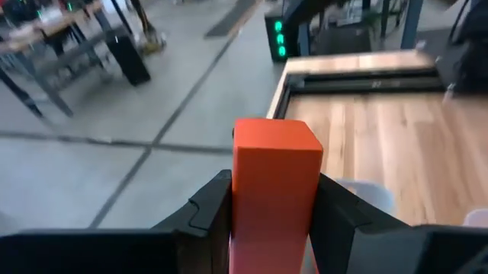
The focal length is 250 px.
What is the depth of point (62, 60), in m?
2.505
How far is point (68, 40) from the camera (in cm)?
272.9
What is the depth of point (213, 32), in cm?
366.8
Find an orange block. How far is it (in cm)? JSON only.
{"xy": [278, 151], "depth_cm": 8.1}
